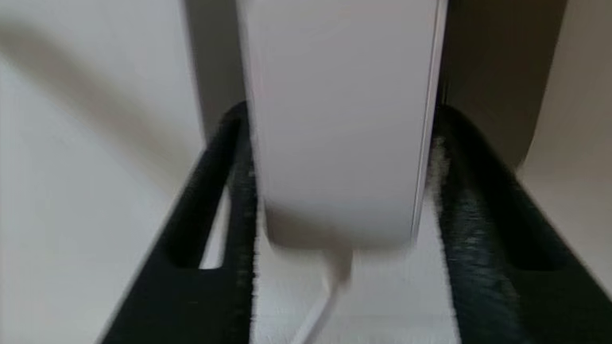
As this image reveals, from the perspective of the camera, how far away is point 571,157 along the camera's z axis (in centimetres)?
13.8

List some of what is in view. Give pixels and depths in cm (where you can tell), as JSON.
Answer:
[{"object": "dark grey wall socket", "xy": [505, 1], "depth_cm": 11.0}, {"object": "white adapter", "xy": [344, 66]}]

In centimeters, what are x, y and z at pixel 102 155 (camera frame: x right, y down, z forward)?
(-5.8, -0.5, 14.5)

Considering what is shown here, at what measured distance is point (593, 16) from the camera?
0.387ft

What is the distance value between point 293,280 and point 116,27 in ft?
0.30

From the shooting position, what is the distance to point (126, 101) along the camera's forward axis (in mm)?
136

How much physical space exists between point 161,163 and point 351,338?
8.3 cm

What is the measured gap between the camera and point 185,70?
0.425 feet

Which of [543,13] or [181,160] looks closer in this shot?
[543,13]

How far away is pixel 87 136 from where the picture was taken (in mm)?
142

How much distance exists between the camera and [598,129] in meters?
0.13

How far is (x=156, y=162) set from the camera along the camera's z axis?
14.7cm

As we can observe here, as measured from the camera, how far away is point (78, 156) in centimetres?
14.6

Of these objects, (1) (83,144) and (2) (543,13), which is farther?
(1) (83,144)

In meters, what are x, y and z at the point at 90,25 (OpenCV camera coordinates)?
(-0.054, -0.036, 0.125)

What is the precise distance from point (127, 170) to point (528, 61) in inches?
4.30

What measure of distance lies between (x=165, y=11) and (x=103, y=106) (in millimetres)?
33
